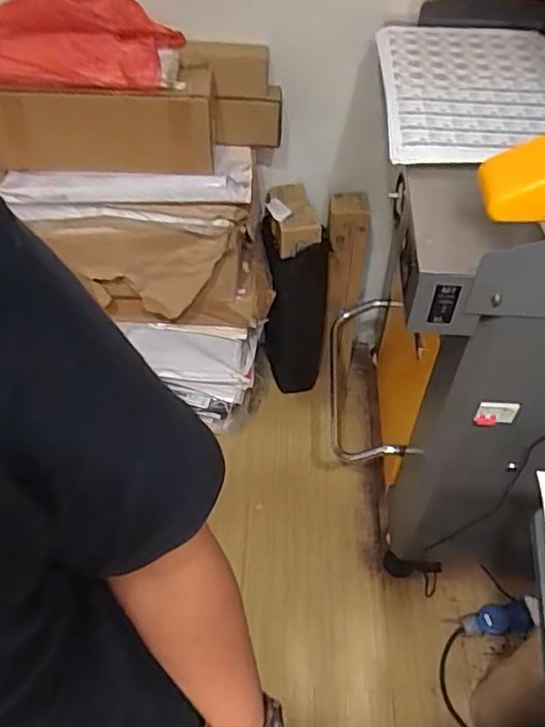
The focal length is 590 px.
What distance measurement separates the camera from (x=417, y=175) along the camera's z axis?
961 millimetres

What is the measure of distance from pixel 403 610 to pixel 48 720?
130.7 cm

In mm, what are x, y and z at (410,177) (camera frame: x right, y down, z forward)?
(219, -289, 968)

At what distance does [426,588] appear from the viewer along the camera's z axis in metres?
1.438

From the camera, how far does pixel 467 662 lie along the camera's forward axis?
4.293 ft

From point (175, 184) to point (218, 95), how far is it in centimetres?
27.5

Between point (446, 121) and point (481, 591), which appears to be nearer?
point (446, 121)

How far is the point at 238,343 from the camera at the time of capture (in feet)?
5.144

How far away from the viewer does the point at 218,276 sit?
138.0cm

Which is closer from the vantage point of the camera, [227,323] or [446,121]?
[446,121]

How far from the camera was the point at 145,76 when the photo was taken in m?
1.227

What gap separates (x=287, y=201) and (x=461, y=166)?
697mm

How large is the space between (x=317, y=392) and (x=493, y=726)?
99.8 centimetres

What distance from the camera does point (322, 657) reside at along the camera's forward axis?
1.361 meters

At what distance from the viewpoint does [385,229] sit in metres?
1.601

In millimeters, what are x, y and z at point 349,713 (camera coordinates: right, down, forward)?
(176, 798, 1265)

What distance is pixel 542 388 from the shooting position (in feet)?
3.027

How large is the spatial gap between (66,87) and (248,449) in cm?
98.6

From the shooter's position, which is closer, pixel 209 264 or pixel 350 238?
pixel 209 264

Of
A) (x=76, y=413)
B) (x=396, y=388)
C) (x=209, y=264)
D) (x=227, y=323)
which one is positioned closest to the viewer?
(x=76, y=413)

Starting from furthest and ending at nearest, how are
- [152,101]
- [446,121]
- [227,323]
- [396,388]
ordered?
[396,388], [227,323], [152,101], [446,121]

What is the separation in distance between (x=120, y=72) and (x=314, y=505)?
1096 millimetres

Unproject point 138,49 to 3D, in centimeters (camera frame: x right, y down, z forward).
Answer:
(-27.2, -63.0, 128.9)
